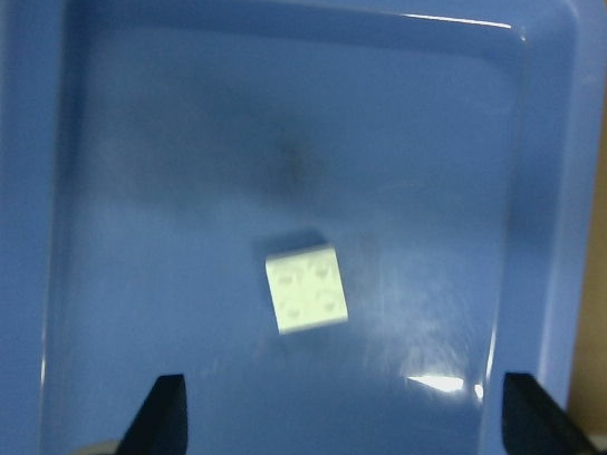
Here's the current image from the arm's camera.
the block depth value - 9.0 inches
